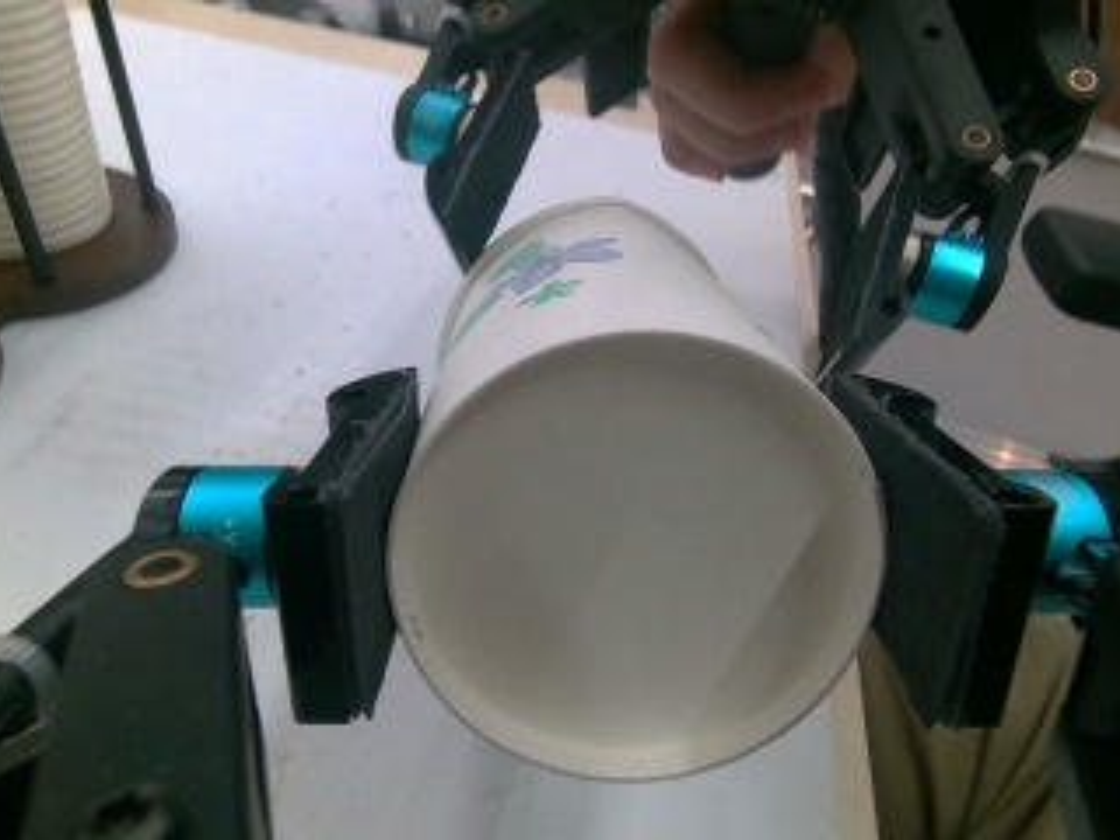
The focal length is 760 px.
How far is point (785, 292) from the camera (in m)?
0.389
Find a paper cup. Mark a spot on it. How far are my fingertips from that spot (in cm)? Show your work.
Where the fingertips would meet: pixel (622, 462), depth ≈ 11.2 cm
Paper cup: pixel (638, 537), depth ≈ 8.1 cm
Ahead = object depth - fingertip depth = 8.1 - 11.2 = -3.1 cm
Right of the fingertips ≈ -0.1 cm
Down from the fingertips ≈ 0.6 cm
Straight-line distance = sqrt(ahead^2 + right^2 + down^2) = sqrt((-3.1)^2 + (-0.1)^2 + 0.6^2) = 3.2 cm
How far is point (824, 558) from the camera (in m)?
0.082
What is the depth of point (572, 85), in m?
0.582
